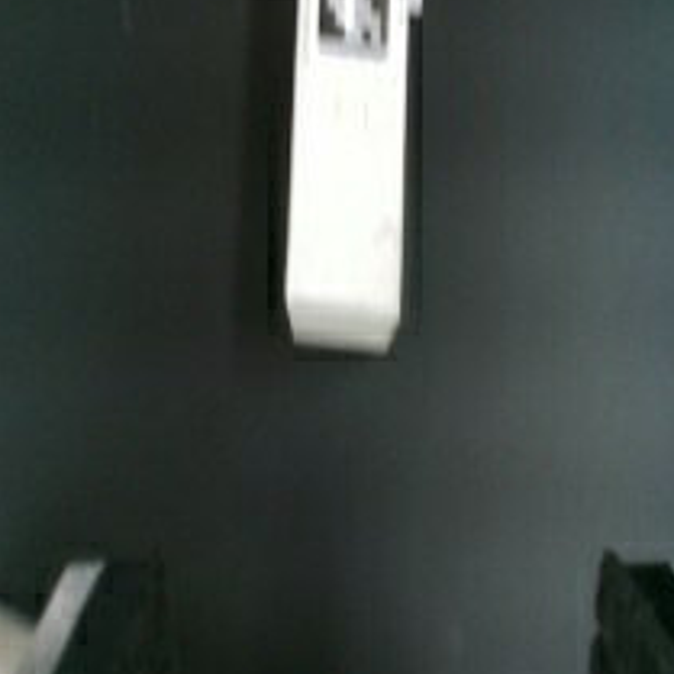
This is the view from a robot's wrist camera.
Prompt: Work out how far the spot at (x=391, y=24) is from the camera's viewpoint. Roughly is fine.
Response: 5 inches

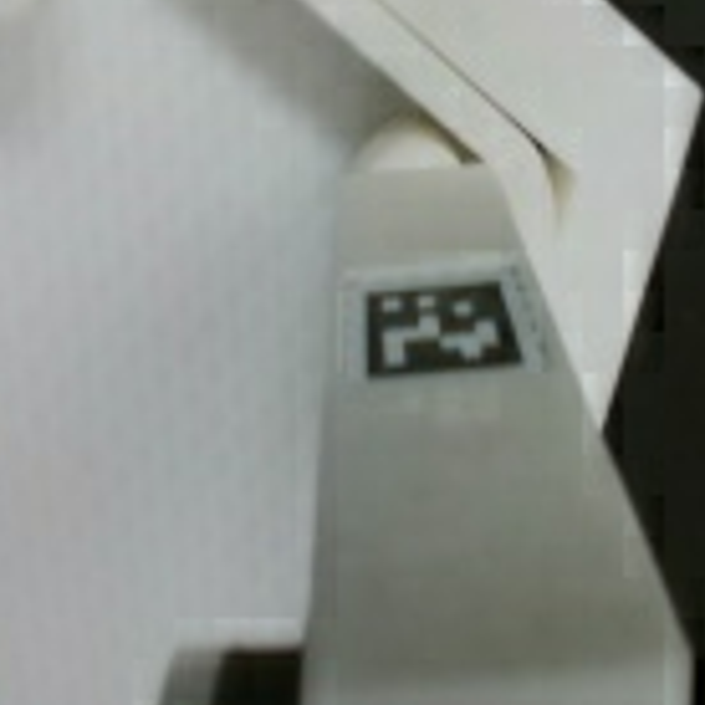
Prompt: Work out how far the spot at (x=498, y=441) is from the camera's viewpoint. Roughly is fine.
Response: 3 inches

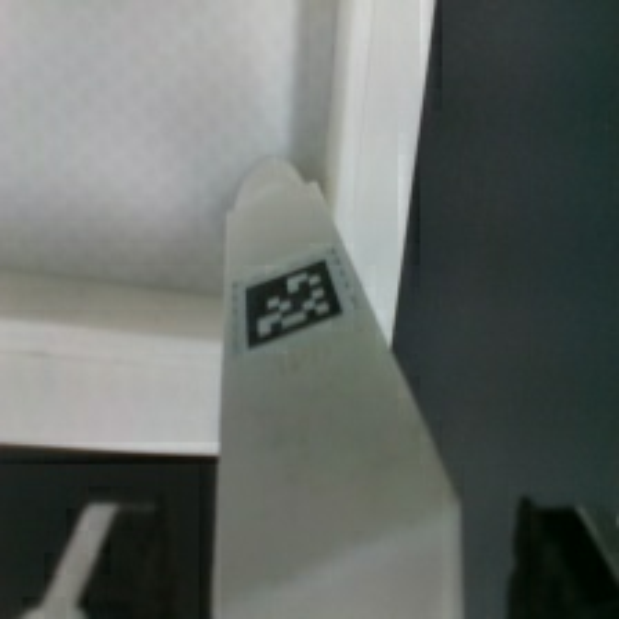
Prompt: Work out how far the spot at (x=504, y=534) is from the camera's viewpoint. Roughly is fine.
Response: 10 inches

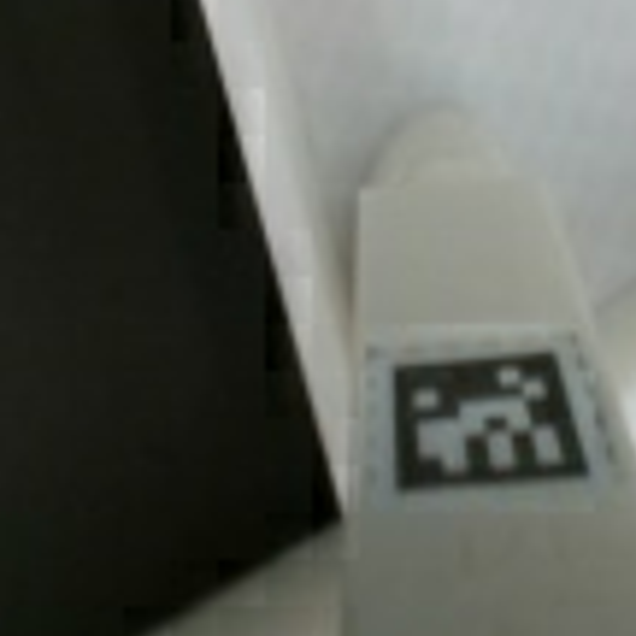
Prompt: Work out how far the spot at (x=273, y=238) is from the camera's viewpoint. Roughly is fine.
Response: 6 inches

